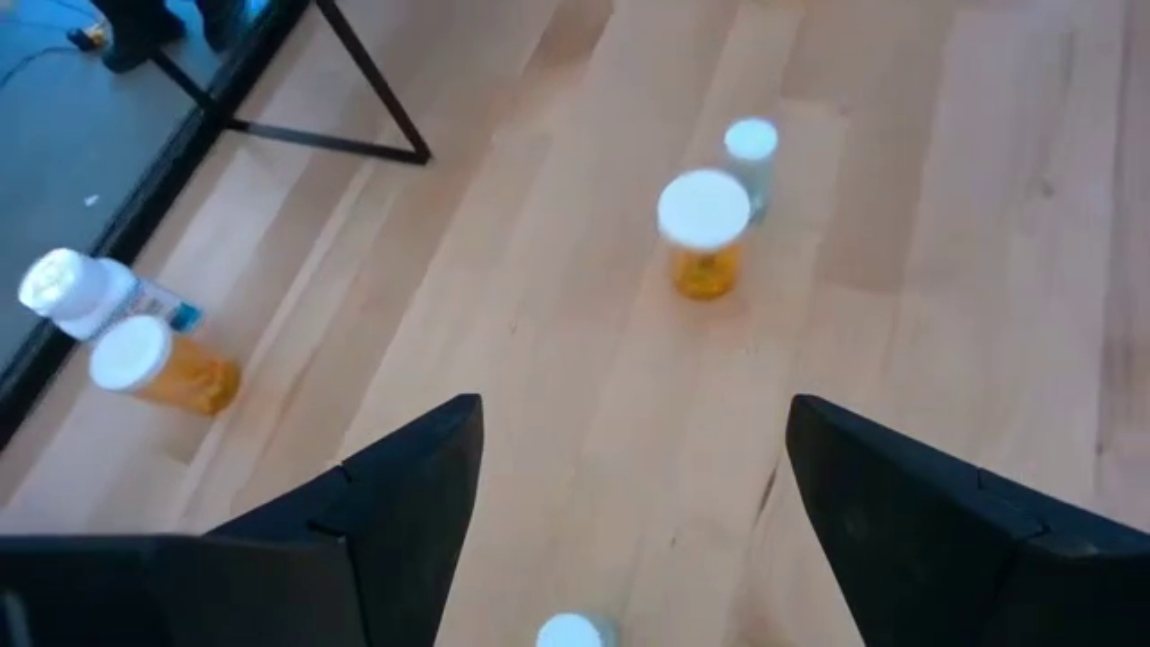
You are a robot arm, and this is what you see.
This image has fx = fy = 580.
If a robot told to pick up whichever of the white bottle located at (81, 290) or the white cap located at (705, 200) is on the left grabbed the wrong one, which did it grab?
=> the white cap
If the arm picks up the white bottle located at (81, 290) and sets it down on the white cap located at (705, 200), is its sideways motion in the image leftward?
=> no
